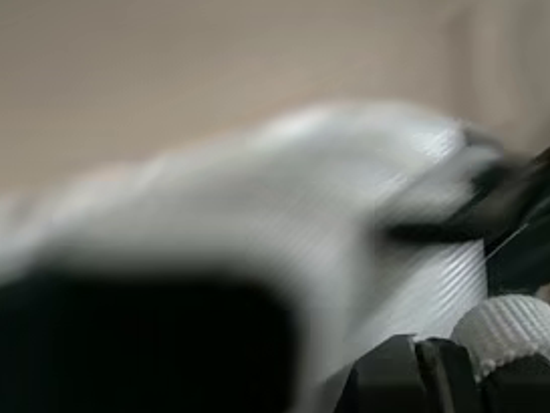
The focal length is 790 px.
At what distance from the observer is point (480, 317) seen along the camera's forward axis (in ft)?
0.311

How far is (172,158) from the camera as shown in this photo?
130mm

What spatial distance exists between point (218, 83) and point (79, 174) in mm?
32

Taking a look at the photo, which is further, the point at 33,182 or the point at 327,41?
the point at 327,41

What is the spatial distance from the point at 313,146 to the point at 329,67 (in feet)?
0.071

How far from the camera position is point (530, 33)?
0.245 m

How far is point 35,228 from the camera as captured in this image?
0.368 feet

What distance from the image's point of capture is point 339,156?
0.491ft

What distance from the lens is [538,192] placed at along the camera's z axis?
0.170 meters

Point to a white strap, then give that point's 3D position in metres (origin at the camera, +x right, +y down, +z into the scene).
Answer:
(524, 345), at (0.029, 0.016, 0.086)

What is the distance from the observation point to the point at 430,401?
71 mm

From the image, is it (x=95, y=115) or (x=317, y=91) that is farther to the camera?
(x=317, y=91)

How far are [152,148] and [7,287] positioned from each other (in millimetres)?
31

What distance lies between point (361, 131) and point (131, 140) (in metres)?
0.051

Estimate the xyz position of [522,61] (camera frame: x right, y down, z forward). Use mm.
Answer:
(77, -45, 241)

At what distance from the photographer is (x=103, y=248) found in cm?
12.0

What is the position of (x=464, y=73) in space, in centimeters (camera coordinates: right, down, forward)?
(5.2, -3.6, 21.3)
